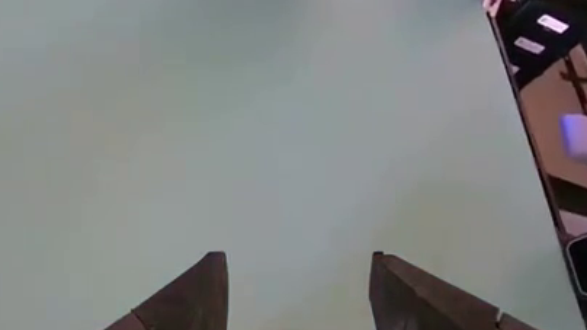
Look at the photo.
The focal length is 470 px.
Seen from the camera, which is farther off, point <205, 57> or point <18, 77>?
Point <205, 57>
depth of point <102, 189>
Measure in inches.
9.3 in
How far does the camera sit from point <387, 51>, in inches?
16.4 in
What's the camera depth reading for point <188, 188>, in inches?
10.2 in
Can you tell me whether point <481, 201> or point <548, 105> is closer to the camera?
Point <481, 201>
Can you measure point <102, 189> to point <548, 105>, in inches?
103.6 in
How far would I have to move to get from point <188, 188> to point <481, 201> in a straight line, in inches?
8.9 in
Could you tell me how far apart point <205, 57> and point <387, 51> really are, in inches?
6.8 in
